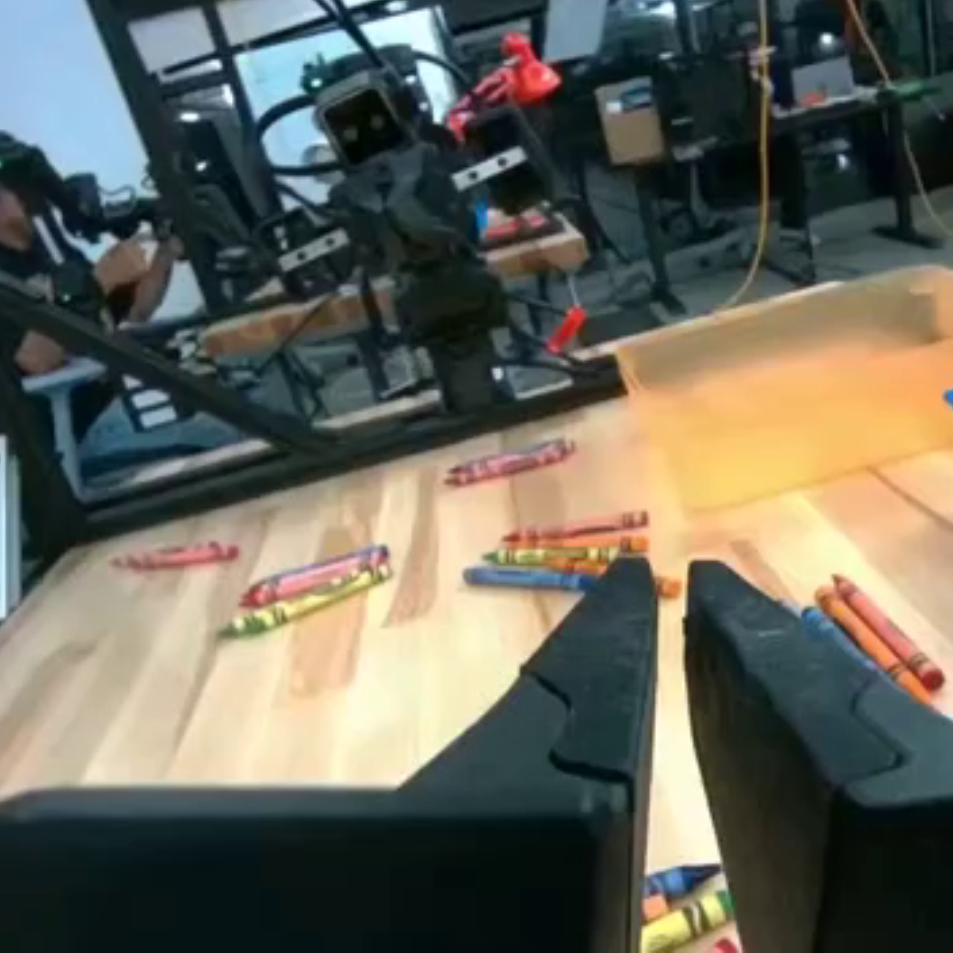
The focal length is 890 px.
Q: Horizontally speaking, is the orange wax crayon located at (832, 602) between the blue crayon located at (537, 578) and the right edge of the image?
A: yes
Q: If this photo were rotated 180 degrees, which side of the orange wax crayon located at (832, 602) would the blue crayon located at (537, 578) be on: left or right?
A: right
